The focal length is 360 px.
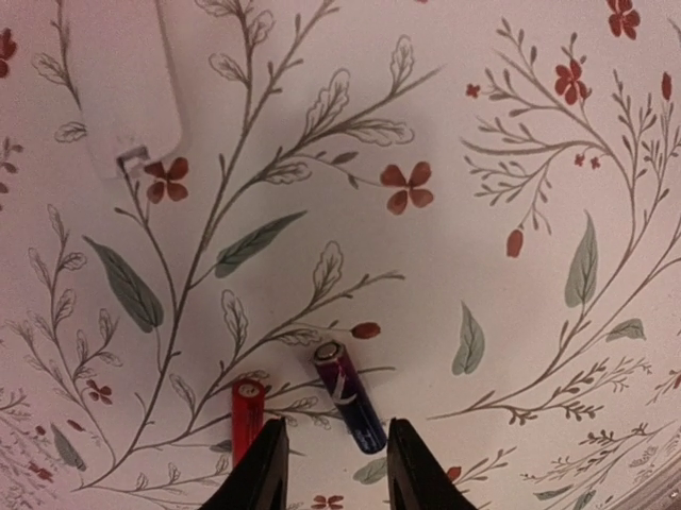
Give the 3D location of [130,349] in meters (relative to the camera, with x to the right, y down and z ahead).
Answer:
(-0.068, 0.032, 0.103)

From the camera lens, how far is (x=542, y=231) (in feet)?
0.308

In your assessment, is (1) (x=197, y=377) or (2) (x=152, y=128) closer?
(2) (x=152, y=128)

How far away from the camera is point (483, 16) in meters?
0.075

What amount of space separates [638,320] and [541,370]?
4.9 cm

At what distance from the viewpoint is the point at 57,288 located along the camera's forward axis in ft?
0.312

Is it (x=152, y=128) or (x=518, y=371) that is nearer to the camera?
(x=152, y=128)

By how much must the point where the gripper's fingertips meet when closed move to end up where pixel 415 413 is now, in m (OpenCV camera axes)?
(0.026, 0.003, 0.021)

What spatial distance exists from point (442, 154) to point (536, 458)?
0.459 feet

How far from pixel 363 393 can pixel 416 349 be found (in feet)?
0.069

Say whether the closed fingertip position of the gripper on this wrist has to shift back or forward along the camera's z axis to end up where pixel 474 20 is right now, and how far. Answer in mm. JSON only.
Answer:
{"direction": "back", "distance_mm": 17}

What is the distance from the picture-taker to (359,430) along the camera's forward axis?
10.5 cm

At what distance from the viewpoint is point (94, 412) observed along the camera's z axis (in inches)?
4.43

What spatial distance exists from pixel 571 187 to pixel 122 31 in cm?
13.3

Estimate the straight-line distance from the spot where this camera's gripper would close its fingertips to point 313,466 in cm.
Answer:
4.2

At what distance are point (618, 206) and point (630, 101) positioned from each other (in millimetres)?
34

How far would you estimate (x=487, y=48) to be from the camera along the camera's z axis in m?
0.078

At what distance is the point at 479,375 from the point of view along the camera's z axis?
0.358ft

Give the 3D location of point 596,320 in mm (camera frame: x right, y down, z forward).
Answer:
(92, 25, 105)

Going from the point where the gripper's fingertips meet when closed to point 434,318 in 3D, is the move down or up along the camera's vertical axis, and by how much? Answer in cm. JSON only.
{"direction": "up", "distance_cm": 3.3}

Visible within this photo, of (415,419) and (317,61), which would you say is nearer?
(317,61)

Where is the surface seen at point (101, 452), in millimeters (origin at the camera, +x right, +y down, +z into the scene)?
(-105, 90, 121)

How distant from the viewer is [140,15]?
0.072m

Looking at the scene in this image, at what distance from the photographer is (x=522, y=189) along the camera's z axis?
90mm

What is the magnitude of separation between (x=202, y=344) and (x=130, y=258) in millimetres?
34
